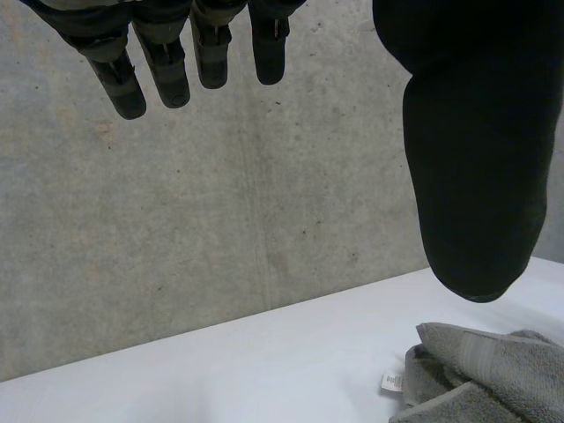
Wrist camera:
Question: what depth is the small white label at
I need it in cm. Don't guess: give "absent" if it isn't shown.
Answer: About 48.7 centimetres

